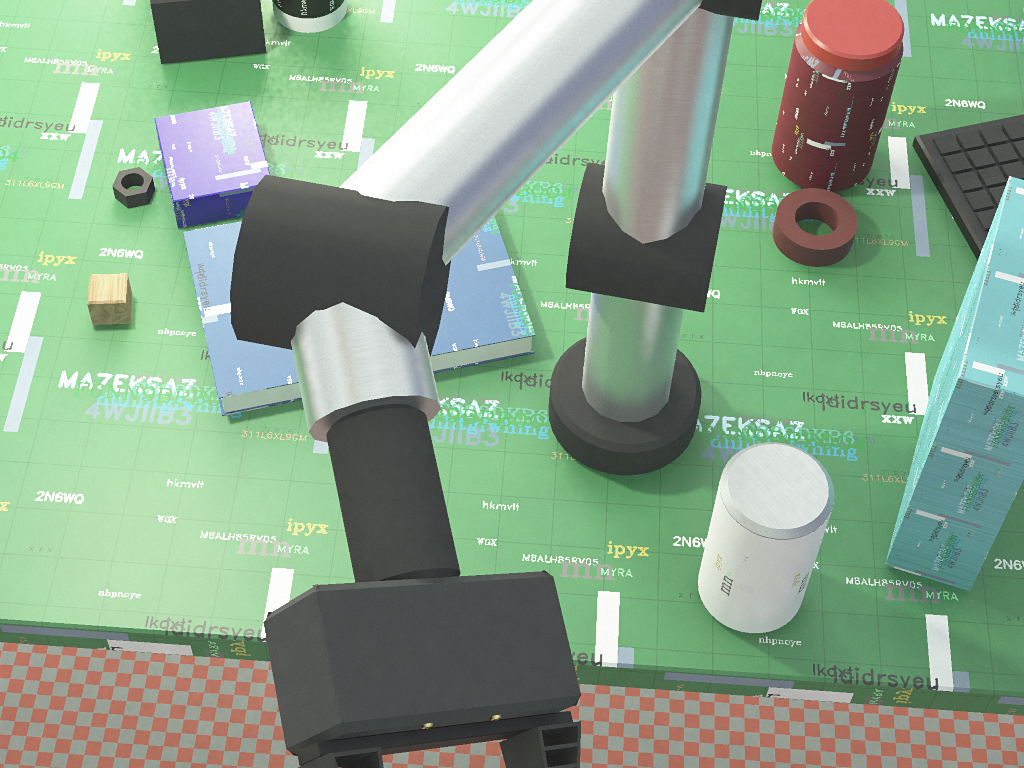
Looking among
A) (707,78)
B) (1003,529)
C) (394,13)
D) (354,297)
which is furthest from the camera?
(394,13)

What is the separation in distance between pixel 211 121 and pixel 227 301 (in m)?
0.16

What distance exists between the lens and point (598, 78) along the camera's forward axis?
0.84 meters

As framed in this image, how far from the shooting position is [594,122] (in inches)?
53.67

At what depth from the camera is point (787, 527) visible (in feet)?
3.33

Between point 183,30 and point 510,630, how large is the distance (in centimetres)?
75.8

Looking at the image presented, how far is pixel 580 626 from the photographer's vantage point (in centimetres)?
111.1

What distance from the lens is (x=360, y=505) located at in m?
0.75

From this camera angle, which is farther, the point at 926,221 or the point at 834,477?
the point at 926,221

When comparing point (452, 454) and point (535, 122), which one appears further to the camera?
point (452, 454)

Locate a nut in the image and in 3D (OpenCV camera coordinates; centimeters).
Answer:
[130, 181], at (-27.8, -14.8, 130.8)

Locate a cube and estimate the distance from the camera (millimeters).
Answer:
(109, 299), 1218 millimeters

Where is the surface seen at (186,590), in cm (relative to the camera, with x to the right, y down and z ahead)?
(-20.3, 12.9, 111.8)

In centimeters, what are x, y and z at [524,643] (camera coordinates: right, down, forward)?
(0.5, 10.9, 75.1)

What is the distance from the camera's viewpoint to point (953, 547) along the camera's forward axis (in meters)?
1.10

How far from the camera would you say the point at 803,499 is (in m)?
1.03

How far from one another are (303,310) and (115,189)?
0.57 m

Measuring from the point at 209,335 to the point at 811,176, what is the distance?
45.1 centimetres

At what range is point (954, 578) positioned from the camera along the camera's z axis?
3.698 feet
